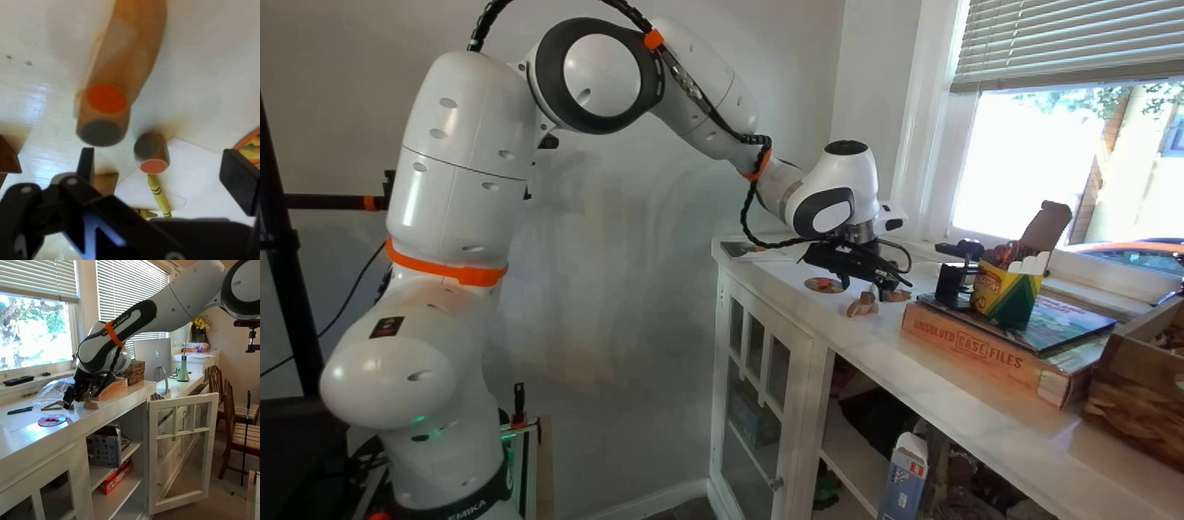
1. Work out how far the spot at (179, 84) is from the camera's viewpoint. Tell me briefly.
Roughly 5.5 in from the viewpoint.
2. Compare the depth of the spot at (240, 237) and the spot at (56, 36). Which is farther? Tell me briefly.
The spot at (56, 36) is more distant.
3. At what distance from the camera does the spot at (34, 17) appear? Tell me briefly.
Close to 4.2 in.
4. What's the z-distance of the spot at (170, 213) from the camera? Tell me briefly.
About 10.2 in from the camera.
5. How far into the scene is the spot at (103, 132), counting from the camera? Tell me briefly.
3.9 in.
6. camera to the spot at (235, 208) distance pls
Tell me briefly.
I'd estimate 10.2 in.
